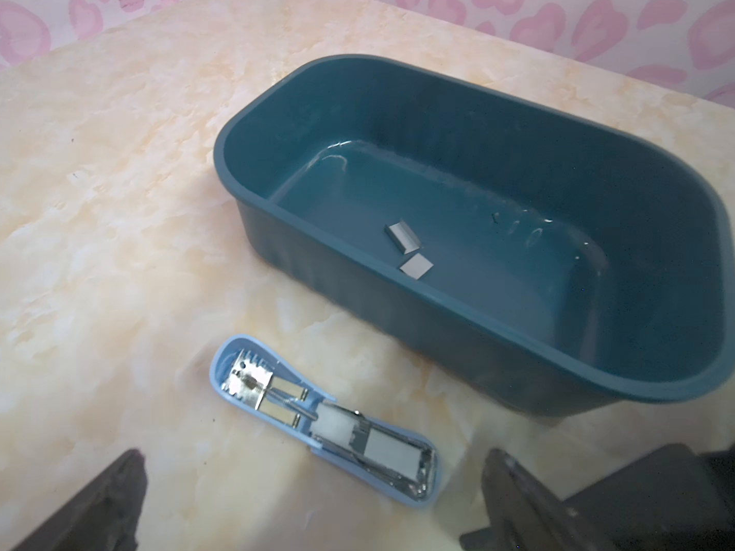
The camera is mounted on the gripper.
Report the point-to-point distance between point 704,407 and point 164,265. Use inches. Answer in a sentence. That's roughly 12.3in.
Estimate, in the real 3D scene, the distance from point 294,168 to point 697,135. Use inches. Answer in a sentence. I get 14.7in.
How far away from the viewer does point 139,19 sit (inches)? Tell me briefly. Roughly 15.7in.
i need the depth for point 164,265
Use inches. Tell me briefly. Roughly 8.1in from the viewpoint.
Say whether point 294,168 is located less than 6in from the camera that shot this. no
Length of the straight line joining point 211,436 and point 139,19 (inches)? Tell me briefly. Roughly 19.8in.
